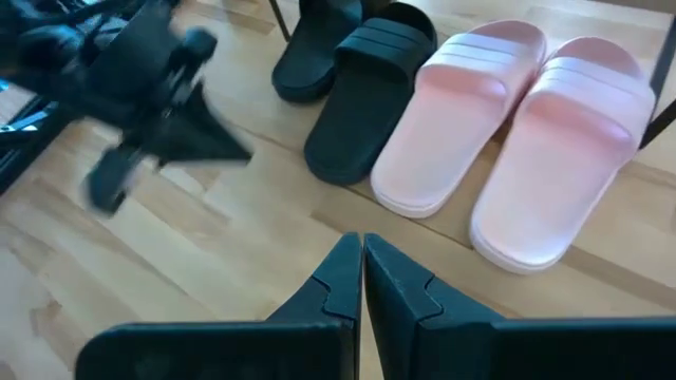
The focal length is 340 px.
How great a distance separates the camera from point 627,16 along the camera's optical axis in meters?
0.38

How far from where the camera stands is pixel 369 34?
1.280 feet

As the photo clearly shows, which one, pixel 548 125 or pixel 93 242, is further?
pixel 93 242

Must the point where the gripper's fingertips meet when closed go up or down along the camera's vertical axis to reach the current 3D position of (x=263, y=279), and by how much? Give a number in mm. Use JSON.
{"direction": "down", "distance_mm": 69}

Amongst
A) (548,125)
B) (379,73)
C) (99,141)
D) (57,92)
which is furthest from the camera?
(99,141)

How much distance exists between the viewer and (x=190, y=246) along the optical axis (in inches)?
14.78

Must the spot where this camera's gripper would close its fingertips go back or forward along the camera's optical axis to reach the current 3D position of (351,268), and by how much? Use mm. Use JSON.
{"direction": "back", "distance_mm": 31}

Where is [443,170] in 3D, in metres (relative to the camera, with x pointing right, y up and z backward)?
(0.098, 0.019, -0.319)

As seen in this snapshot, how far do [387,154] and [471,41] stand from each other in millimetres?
152

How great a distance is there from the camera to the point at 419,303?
6.5 cm

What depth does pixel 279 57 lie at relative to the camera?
0.47m

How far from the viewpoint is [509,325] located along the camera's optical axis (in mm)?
38

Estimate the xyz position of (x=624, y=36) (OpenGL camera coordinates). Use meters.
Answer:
(0.309, 0.166, -0.367)

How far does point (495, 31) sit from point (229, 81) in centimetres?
33.3

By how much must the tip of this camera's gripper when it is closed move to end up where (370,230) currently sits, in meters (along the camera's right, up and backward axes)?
(0.022, -0.020, -0.230)

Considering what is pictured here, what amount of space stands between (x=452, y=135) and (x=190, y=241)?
0.974ft

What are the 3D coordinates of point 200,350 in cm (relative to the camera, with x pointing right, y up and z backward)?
(-1.4, -1.6, -3.4)

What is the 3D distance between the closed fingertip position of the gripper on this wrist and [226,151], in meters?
0.23

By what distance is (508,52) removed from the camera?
34.2 cm

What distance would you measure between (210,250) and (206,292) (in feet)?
0.14

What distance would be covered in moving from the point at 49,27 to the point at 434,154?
12.43 inches

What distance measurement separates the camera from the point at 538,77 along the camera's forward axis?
344mm

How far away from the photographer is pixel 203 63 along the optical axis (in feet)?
1.00

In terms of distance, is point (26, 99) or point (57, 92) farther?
point (26, 99)

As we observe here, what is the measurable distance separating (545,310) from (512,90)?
0.20 metres

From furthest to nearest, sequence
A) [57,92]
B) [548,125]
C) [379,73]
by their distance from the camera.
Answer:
[379,73] > [548,125] > [57,92]

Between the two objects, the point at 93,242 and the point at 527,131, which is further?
the point at 93,242
